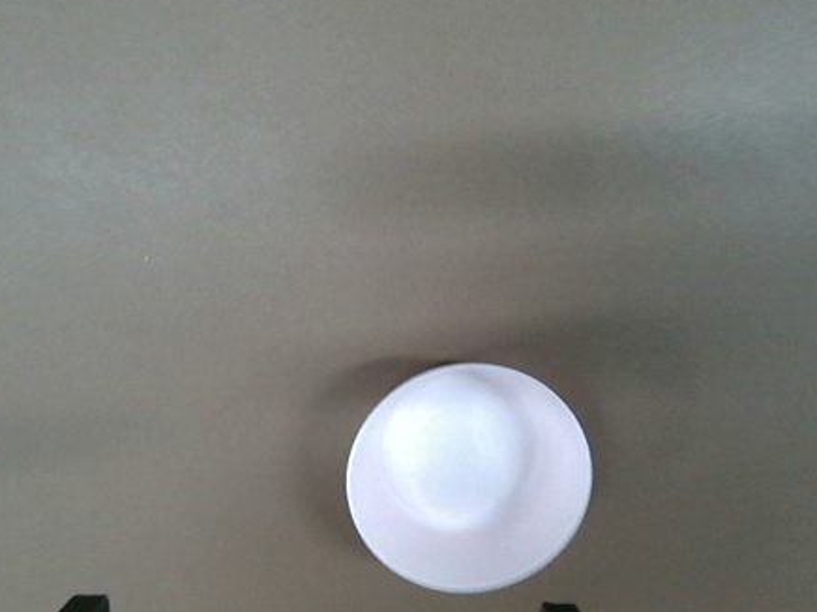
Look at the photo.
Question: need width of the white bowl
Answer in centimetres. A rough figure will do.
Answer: About 12cm.

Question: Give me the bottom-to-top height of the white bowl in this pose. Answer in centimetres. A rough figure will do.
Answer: About 4cm.

